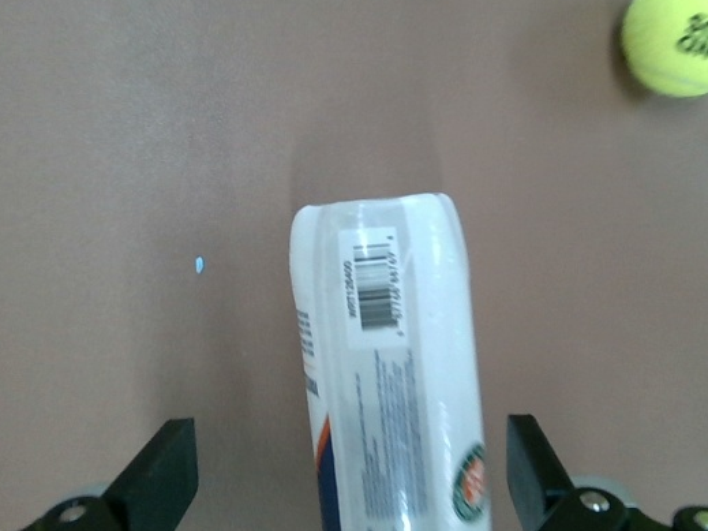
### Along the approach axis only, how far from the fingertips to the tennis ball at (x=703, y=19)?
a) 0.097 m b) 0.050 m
a

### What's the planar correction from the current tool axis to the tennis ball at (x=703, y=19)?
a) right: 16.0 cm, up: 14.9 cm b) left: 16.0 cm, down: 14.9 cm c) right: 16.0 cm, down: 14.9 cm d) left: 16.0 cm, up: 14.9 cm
a

